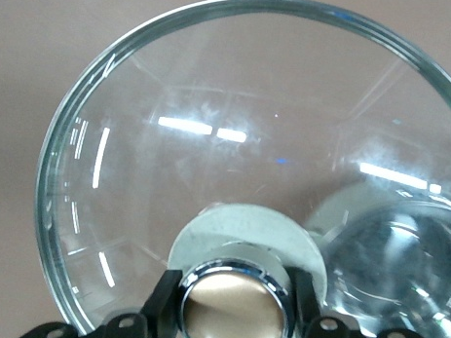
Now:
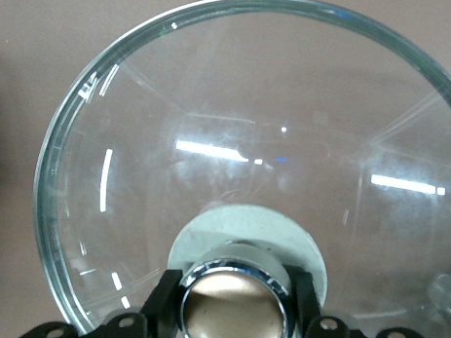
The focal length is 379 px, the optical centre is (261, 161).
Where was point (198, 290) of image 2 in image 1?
moved
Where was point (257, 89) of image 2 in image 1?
hidden
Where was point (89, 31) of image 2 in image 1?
out of view
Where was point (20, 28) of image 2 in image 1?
out of view
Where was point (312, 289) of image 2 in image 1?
on the gripper
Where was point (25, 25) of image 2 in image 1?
out of view
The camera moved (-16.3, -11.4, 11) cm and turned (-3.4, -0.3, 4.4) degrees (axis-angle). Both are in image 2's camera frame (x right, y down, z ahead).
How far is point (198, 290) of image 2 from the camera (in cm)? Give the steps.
Same point in image 1: it moved, so can't triangulate
Estimated depth ≈ 13.5 cm
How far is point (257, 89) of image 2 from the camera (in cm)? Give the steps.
Same point in image 1: hidden, so can't triangulate
Estimated depth ≈ 36.6 cm
